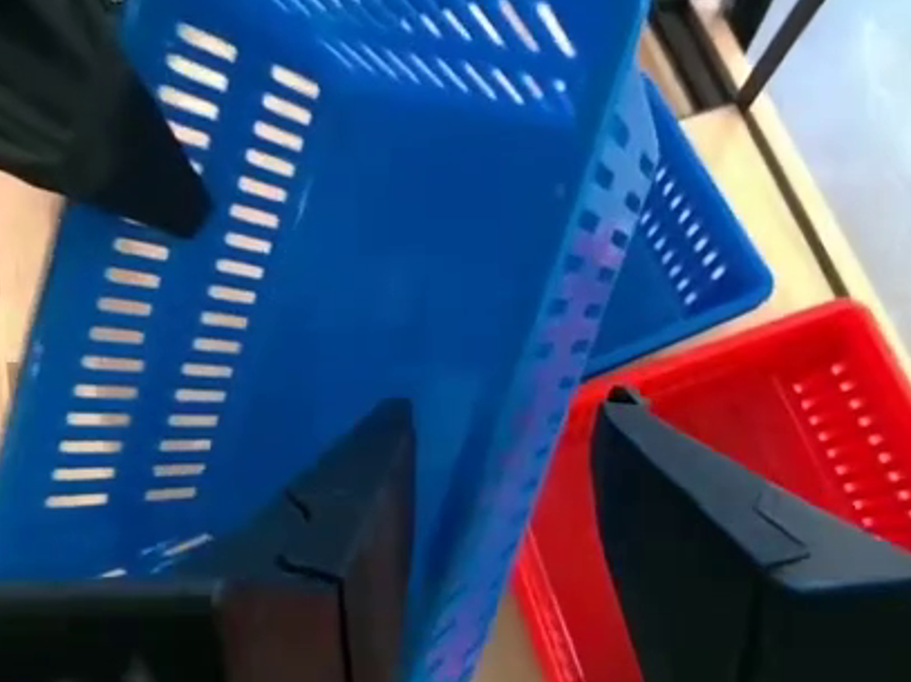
Which side should I shove the red basket located at column 800, row 381 from, right or left, so it slides out of the frame across the more distant side edge? Right.
Sweeping your eyes across from the left edge, would the red basket located at column 800, row 381 be seen before or after the midpoint? After.
